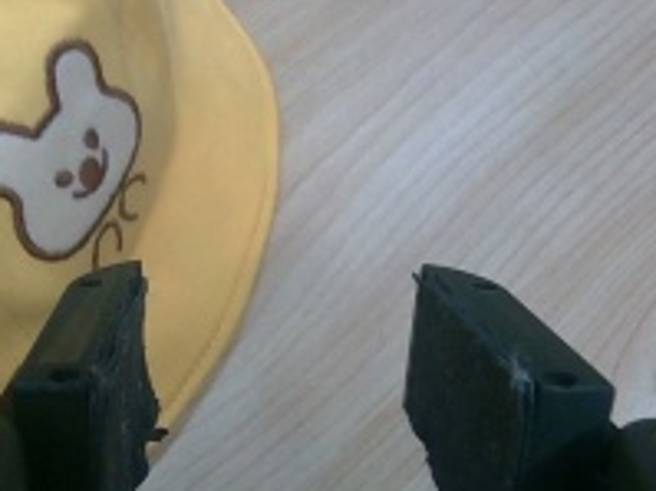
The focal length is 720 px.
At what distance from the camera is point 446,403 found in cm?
9.8

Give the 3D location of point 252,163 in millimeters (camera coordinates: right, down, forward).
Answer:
(-26, -27, 237)

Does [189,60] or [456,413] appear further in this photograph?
[189,60]

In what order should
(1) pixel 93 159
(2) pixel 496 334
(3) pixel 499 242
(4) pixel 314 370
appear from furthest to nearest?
(3) pixel 499 242
(4) pixel 314 370
(1) pixel 93 159
(2) pixel 496 334

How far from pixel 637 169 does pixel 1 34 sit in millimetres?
195

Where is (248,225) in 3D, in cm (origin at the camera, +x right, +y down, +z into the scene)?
(-2.6, -0.6, 22.8)

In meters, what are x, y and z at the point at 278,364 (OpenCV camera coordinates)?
(-0.015, 0.036, 0.214)

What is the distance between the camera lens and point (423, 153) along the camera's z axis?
0.815 ft

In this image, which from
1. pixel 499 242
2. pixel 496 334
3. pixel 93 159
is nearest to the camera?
pixel 496 334

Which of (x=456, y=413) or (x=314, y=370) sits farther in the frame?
(x=314, y=370)

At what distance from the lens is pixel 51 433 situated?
71 millimetres

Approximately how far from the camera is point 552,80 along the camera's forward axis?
263mm

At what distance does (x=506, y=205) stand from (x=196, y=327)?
10.6 cm

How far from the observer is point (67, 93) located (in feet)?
0.501

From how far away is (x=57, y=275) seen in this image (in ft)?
0.531

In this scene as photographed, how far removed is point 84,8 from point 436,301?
0.104 metres

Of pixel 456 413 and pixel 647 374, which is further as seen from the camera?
pixel 647 374

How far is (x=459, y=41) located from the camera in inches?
10.63

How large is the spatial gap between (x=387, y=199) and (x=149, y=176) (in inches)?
3.24

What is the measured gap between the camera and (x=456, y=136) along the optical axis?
0.826 feet

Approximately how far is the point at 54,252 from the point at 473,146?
0.146 meters

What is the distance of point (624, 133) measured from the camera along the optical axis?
9.97 inches

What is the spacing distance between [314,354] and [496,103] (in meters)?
0.108
